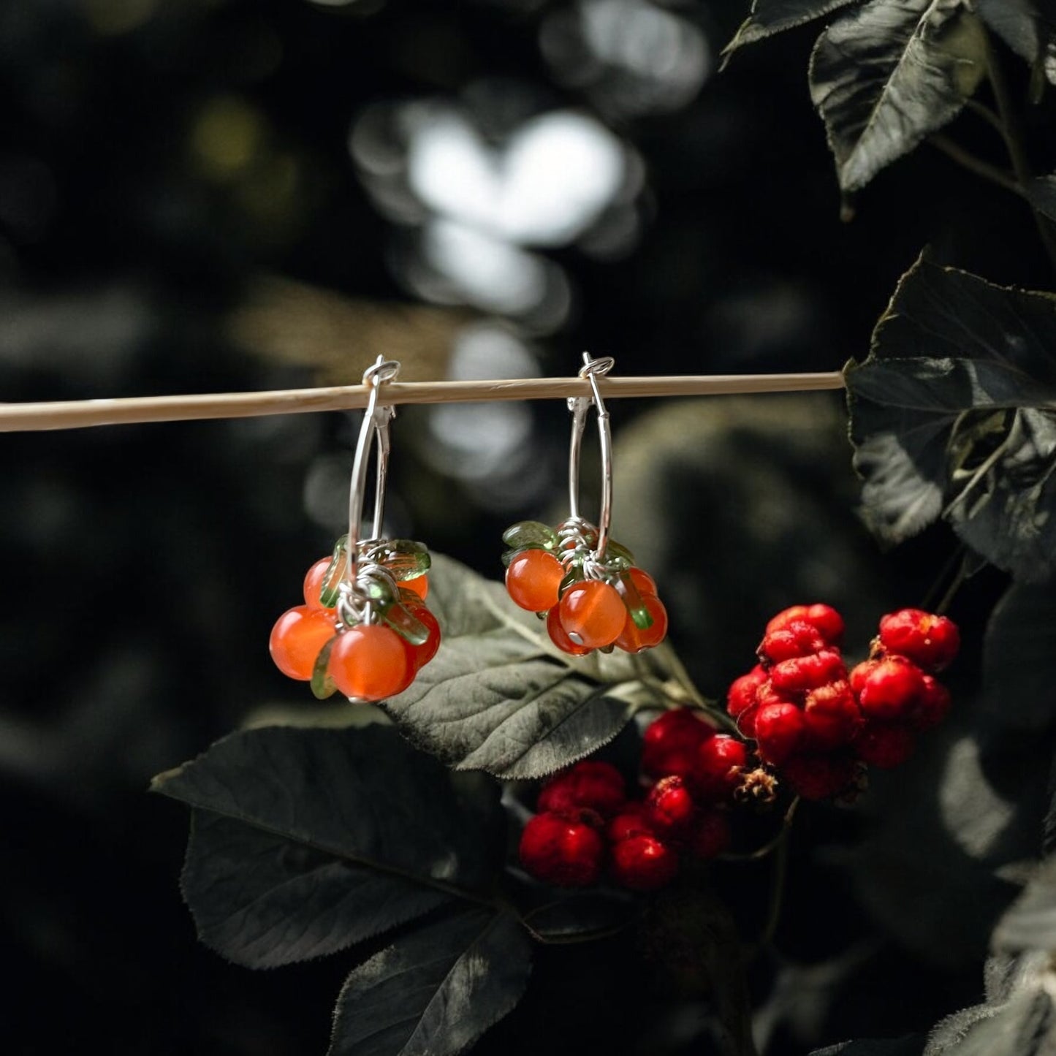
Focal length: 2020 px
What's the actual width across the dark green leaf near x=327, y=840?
1.0 in.

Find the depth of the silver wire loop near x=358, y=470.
8.0 in.

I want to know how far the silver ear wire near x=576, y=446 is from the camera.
8.7 in.

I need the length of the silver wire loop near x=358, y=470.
1.0 in.

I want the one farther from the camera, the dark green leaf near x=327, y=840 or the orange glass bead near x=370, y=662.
The dark green leaf.

